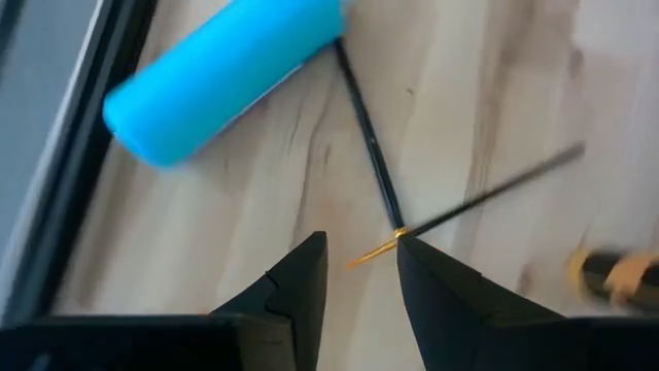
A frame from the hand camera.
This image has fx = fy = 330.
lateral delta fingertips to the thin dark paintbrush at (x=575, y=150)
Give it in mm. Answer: 140 right
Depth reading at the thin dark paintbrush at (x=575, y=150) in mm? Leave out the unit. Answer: 205
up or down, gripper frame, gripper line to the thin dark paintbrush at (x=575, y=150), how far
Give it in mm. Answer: 7 up
